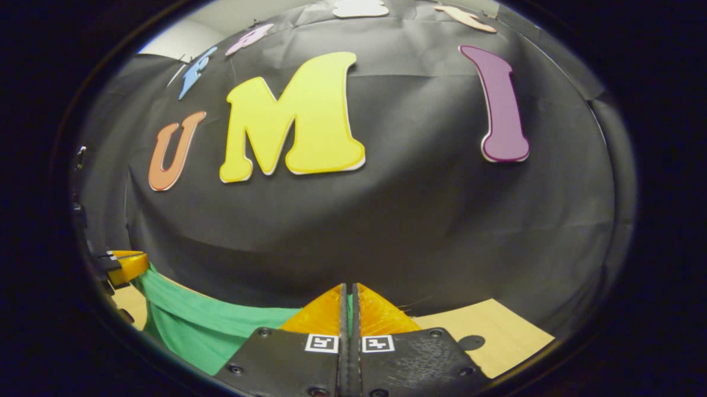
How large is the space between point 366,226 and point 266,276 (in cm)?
25.5

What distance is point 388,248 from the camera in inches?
12.38

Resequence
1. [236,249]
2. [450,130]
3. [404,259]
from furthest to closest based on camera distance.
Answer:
[236,249] > [404,259] > [450,130]

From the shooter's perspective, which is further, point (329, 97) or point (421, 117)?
point (329, 97)

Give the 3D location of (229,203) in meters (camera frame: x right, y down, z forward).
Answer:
(-0.276, 0.011, 0.353)

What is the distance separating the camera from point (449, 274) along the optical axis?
30.2 centimetres

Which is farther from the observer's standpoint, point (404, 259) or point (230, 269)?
point (230, 269)

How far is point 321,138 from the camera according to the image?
1.040 ft

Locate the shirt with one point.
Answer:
(202,330)

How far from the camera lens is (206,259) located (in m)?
0.36

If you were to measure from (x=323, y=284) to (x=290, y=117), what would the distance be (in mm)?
385

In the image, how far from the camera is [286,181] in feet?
1.09

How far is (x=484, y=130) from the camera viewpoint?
0.833 ft

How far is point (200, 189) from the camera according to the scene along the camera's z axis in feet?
1.20

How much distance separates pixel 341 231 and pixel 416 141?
21.2 cm

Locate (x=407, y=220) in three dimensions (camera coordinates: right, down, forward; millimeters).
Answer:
(91, 43, 305)

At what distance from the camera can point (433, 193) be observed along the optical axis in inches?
11.50

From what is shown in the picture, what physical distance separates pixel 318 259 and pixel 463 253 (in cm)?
27.3
